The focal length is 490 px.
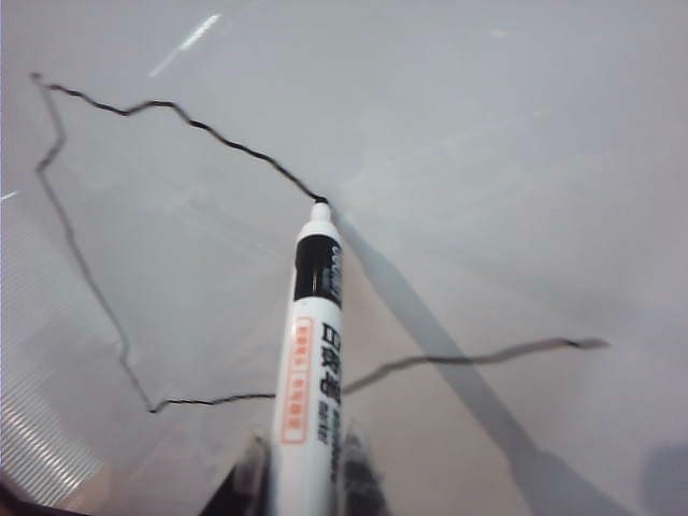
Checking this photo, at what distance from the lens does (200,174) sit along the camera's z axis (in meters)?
0.20

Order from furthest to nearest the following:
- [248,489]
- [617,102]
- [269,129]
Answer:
[269,129] > [617,102] > [248,489]

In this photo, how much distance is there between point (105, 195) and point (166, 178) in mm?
46

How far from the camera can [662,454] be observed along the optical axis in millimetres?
183

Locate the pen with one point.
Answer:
(310, 355)

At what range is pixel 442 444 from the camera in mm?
238

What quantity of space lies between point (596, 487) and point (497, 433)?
46 millimetres

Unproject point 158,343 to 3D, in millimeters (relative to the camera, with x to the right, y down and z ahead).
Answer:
(-117, 53, 299)

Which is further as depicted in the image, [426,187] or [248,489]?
[426,187]

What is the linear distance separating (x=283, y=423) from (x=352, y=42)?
110 millimetres

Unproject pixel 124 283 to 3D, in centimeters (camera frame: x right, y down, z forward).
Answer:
(-12.8, 1.5, 27.8)

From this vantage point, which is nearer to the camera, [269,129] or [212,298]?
[269,129]

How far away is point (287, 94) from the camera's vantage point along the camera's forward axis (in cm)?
16.6

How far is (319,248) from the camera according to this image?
0.449ft

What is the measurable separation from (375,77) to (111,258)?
19.1cm

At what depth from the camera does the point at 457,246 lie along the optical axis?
0.558ft

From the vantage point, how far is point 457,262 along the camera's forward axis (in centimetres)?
17.4

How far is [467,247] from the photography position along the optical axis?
16.9 centimetres
